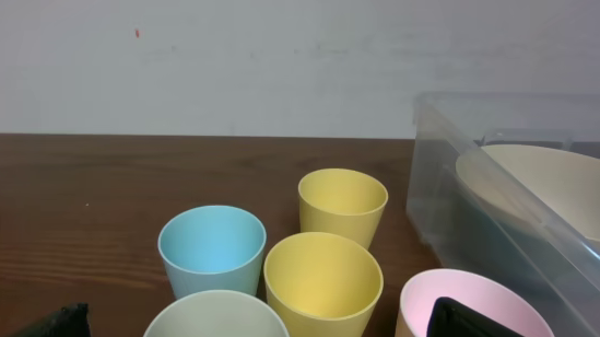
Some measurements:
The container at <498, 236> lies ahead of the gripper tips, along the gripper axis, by 134 millimetres.
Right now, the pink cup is 190 millimetres from the gripper tips.
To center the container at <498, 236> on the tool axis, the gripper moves 170 millimetres right and 61 millimetres down.
